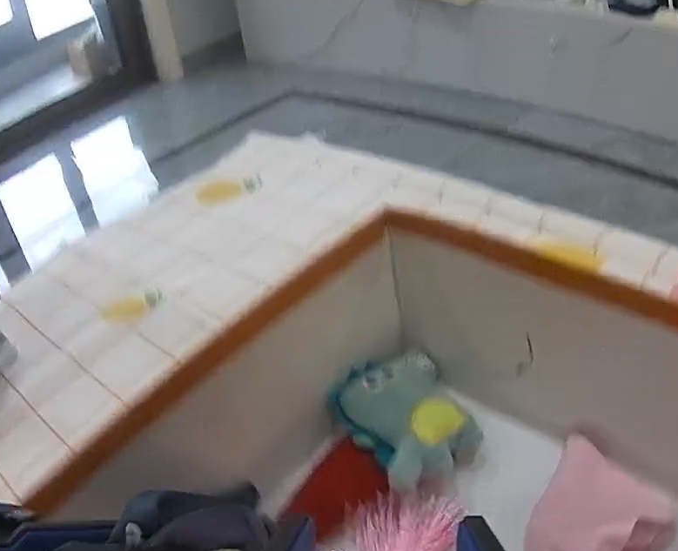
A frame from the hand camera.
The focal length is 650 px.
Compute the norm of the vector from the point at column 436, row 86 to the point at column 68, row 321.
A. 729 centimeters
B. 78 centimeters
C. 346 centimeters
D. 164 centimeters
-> D. 164 centimeters
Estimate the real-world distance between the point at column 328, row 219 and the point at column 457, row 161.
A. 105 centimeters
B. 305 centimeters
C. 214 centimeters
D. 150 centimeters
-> A. 105 centimeters
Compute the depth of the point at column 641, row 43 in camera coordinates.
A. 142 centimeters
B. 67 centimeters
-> A. 142 centimeters
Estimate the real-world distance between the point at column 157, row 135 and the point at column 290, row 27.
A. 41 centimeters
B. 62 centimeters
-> B. 62 centimeters
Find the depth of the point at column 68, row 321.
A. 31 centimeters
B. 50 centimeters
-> B. 50 centimeters
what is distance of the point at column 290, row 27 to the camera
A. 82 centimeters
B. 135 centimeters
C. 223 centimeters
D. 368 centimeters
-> C. 223 centimeters
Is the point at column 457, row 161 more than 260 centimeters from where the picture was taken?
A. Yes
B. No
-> B. No
